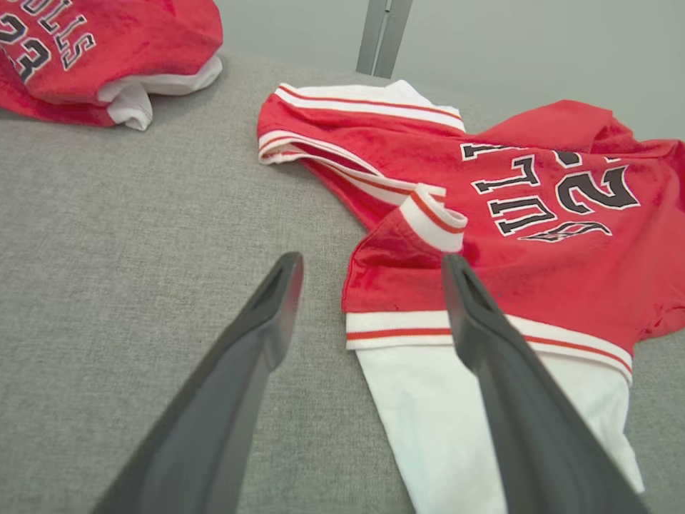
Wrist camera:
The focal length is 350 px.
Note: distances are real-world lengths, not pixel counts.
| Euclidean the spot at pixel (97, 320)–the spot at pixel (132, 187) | 8.7 centimetres |
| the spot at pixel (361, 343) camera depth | 16.7 centimetres |
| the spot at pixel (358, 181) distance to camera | 22.0 centimetres |
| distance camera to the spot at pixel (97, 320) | 16.4 centimetres |
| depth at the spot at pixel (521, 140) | 26.6 centimetres |
